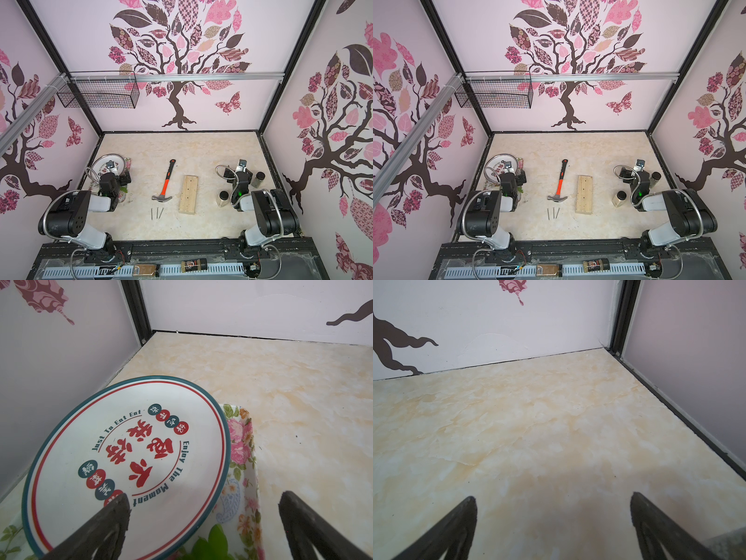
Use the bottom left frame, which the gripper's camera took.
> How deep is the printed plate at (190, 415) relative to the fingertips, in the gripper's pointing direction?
110 millimetres.
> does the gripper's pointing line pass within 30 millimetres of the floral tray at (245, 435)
no
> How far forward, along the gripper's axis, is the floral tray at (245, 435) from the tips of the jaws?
About 96 millimetres along the axis.
